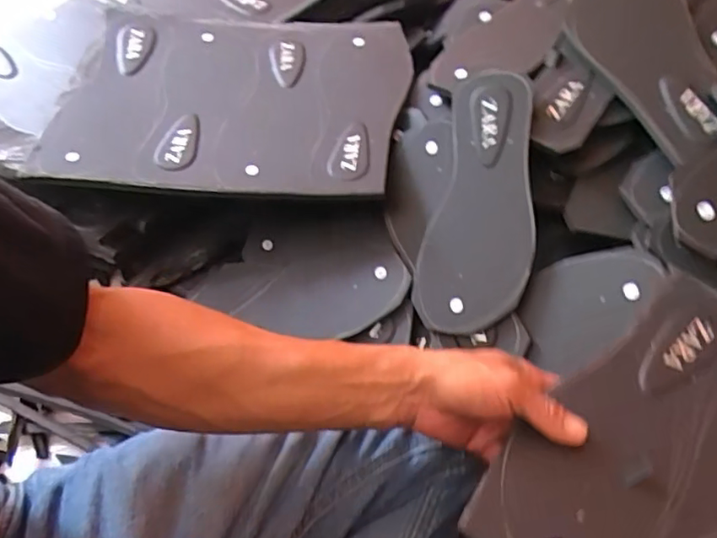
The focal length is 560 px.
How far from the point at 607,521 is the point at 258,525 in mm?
229

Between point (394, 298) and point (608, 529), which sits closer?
point (608, 529)

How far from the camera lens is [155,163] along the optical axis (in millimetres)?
571

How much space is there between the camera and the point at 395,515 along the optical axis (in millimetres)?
410

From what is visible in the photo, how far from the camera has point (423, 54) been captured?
0.670 metres

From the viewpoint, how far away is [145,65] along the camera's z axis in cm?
64.7

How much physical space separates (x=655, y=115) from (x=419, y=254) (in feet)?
0.814

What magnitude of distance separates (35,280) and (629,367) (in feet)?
1.231

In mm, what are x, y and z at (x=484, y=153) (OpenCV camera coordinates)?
(120, -109, 526)

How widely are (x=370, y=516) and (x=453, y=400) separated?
0.119m

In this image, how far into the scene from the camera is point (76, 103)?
0.615 metres

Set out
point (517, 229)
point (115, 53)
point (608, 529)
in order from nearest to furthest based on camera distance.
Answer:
point (608, 529) → point (517, 229) → point (115, 53)

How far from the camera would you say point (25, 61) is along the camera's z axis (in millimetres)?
696

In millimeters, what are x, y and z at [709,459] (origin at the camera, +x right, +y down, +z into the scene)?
(226, 122, 345)

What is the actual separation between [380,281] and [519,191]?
0.499ft

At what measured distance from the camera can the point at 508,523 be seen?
13.05 inches

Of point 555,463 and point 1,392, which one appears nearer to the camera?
point 555,463

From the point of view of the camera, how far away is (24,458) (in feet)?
1.842

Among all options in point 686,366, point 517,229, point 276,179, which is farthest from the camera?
point 276,179

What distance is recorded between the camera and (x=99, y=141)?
58.1 centimetres

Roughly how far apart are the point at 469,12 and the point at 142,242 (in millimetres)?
453

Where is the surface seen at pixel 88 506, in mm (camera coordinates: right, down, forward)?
(-182, 161, 390)

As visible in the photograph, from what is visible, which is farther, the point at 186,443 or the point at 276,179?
the point at 276,179
